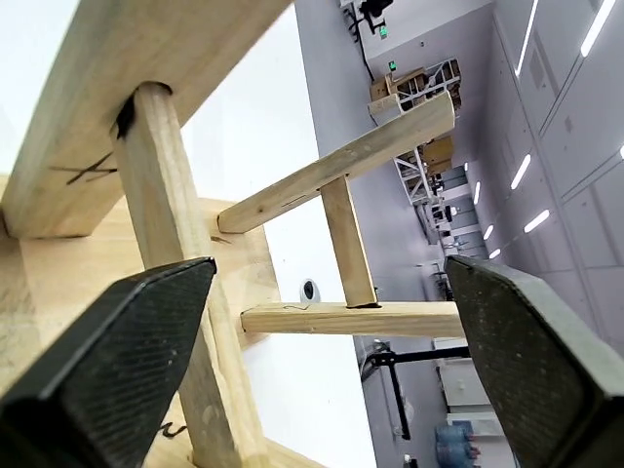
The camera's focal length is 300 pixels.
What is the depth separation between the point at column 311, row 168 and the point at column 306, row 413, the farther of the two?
5.0 in more distance.
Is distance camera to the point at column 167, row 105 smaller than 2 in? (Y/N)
N
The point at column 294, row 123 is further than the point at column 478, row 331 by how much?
The point at column 294, row 123 sits 18.2 in further back.
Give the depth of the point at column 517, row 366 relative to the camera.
About 2.5 in from the camera.
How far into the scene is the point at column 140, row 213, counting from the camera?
I'd estimate 3.9 in.
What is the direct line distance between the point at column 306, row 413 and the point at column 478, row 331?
About 13.2 in apart.
